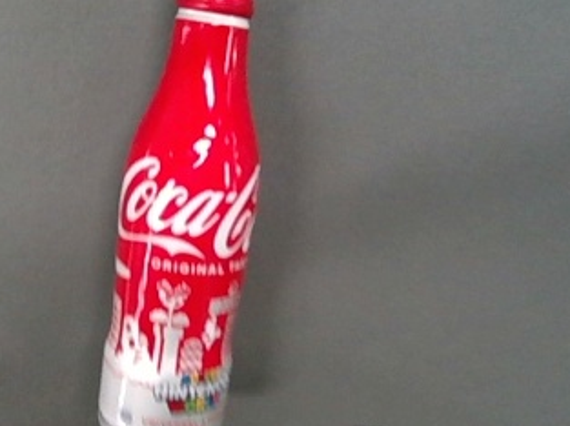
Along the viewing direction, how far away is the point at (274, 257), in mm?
305 millimetres

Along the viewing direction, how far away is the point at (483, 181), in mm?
308 millimetres

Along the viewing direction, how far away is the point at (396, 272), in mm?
313 millimetres

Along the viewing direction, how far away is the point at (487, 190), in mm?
309 millimetres

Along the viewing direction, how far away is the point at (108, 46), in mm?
275 millimetres

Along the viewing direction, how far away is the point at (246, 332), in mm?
312 millimetres

